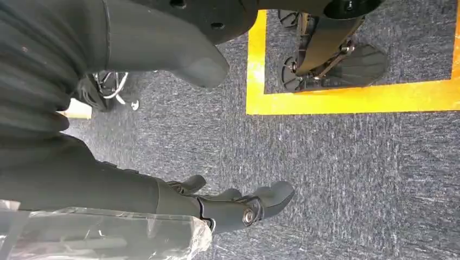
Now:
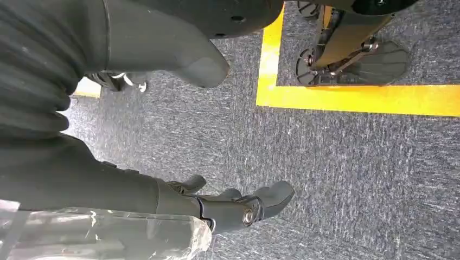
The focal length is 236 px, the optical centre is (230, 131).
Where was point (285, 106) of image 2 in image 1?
[274, 113]
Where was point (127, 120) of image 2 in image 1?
[119, 139]
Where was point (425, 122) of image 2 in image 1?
[407, 118]
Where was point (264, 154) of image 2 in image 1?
[258, 162]
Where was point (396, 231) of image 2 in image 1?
[392, 227]
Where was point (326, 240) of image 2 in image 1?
[325, 243]
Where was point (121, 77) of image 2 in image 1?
[113, 97]
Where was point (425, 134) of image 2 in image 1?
[408, 129]
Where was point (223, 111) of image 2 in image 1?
[214, 123]
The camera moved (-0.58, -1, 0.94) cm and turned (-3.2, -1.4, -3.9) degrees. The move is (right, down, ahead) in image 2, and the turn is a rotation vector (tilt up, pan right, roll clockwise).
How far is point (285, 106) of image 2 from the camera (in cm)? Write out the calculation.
In image 1: (274, 113)
Lens distortion: small
Without the rotation = (274, 113) rotated by (3.2, 1.4, 3.9) degrees = (282, 103)
Disparity in x = 282 - 285 = -3 px, too small to triangulate
Estimated depth ≈ 64.2 cm
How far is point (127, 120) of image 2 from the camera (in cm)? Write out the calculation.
In image 1: (119, 139)
Lens distortion: small
Without the rotation = (119, 139) rotated by (3.2, 1.4, 3.9) degrees = (126, 119)
Disparity in x = 126 - 127 = -1 px, too small to triangulate
Estimated depth ≈ 111.4 cm
